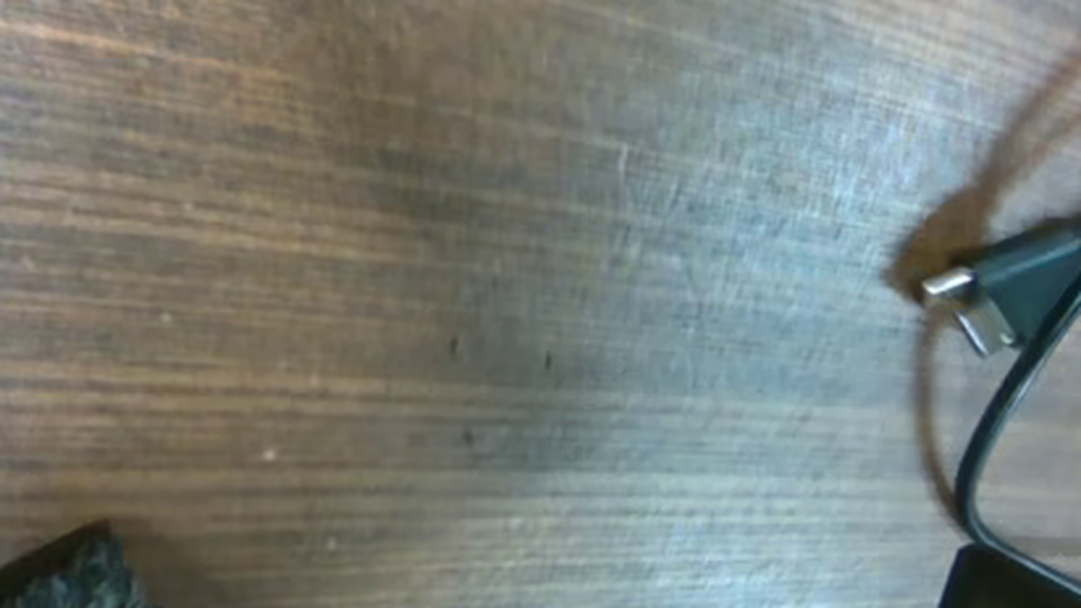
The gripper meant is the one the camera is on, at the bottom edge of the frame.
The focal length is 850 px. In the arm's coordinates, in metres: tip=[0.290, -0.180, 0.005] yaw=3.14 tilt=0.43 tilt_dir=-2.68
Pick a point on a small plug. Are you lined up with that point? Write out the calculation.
Small plug: at (1000, 286)
Spot straight below the gripper: (477, 491)
Offset right in the picture ≈ 0.088 m
Offset up in the picture ≈ 0.021 m
Picture right, in the arm's axes = (cos(yaw), sin(yaw)) = (cos(3.14), sin(3.14)) = (-1.000, 0.002)
Picture up, in the arm's axes = (-sin(yaw), cos(yaw)) = (-0.002, -1.000)
Move = offset right · picture right + offset up · picture up = 0.088 · (-1.000, 0.002) + 0.021 · (-0.002, -1.000) = (-0.088, -0.021) m
Target = tip + move = (0.290, -0.180) + (-0.088, -0.021) = (0.202, -0.201) m
Distance to move = √((-0.088)² + (-0.021)²) = 0.090 m
Lined up (within 0.02 m)? 0.090 ≥ 0.02, so no
